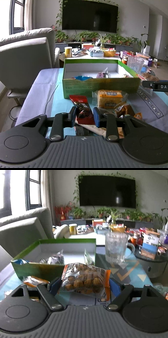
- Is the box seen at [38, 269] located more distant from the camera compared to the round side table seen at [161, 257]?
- no
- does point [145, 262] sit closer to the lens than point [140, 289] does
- no
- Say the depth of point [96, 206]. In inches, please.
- about 91.3 in
